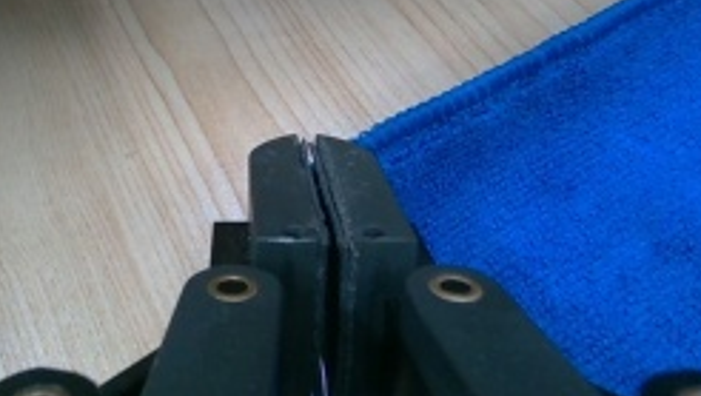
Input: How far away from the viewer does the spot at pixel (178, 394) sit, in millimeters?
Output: 54mm
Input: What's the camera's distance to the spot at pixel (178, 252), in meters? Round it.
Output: 0.15m
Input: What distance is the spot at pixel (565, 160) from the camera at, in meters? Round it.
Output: 0.16m
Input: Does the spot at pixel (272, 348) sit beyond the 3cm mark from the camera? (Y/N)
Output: Y
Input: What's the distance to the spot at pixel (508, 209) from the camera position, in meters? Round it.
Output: 0.15m
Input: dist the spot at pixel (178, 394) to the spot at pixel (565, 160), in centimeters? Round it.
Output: 12cm
